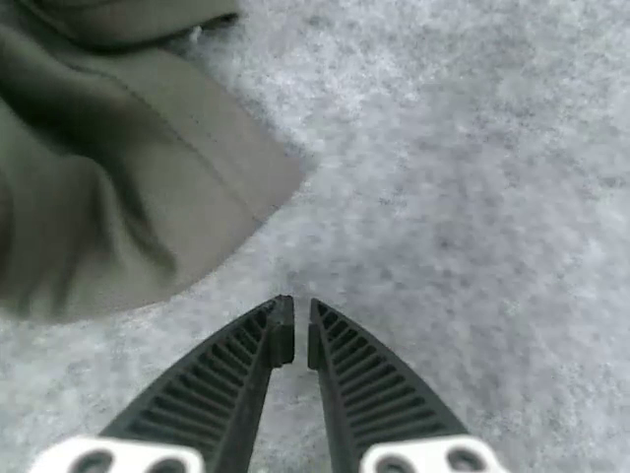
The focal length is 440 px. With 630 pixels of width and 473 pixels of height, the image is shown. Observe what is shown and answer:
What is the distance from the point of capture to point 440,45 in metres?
0.141

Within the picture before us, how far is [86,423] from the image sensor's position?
0.131 meters

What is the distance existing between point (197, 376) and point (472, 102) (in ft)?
0.370

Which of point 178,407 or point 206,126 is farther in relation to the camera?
point 206,126

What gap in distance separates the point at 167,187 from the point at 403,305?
0.254ft

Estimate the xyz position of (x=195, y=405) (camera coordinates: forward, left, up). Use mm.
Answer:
(86, 25, -33)

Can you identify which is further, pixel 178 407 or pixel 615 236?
pixel 615 236

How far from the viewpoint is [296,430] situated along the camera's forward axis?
13.2cm

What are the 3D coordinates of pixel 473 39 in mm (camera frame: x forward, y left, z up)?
(142, -47, 63)

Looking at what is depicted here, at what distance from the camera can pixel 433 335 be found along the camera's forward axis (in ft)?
0.445

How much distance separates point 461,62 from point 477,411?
0.108 meters

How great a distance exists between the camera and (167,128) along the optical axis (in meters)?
0.125

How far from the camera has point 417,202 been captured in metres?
0.138

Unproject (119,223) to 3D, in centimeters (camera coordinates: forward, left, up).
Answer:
(12.2, 5.6, 0.4)

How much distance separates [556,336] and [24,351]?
0.160 metres

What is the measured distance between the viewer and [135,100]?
0.123 metres

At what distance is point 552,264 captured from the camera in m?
0.138

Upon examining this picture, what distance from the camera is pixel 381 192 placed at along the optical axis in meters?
0.138

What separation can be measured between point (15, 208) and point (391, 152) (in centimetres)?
10.2

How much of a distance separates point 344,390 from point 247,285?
0.053m

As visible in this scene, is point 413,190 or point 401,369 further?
point 413,190
